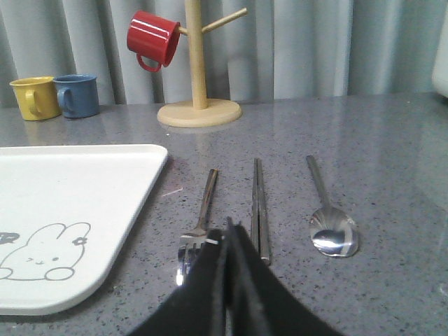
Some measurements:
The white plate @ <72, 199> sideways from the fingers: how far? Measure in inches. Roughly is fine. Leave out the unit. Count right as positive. -6
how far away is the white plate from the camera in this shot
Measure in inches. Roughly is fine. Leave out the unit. 14
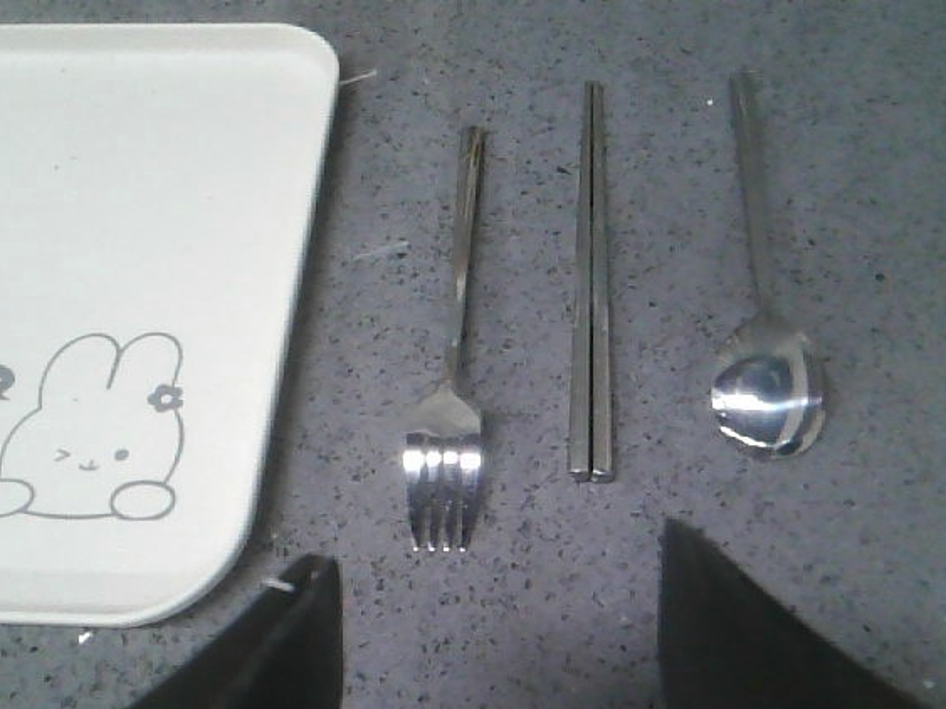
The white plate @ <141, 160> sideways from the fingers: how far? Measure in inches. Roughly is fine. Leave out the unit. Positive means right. -6
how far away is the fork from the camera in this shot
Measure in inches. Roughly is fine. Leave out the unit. 11
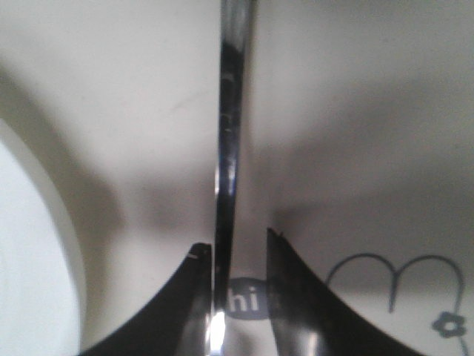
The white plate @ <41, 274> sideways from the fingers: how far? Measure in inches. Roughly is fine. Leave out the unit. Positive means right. -3
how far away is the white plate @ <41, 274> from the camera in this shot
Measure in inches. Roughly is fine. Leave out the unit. 5
